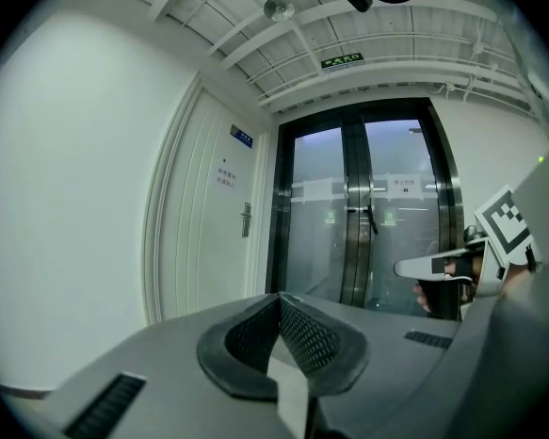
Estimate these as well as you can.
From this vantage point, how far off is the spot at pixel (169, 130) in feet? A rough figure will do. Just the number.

2

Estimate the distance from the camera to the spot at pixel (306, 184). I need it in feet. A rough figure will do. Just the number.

5

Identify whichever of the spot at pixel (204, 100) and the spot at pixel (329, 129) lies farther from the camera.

spot at pixel (329, 129)

